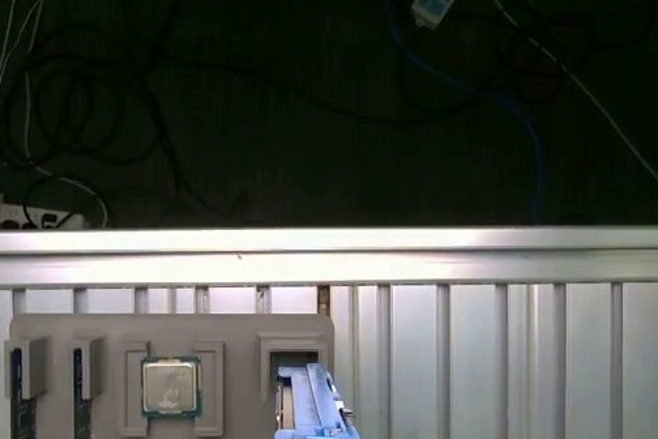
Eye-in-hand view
> If the processor chip at x=170, y=387 were moved slightly rightward in the frame, would it get farther from the disk in the image?
no
> Sorting objects by depth in ascending order, with depth measured from the camera, which comes first, the disk or the processor chip at x=170, y=387?
the disk
> If pixel size alone were used to judge real size, would that method overestimate or underestimate the disk relative to the processor chip at x=170, y=387?
overestimate
> Seen from the camera, is the motion right or left when the hand shifts sideways from where the disk is to where the processor chip at x=170, y=387 is?
left
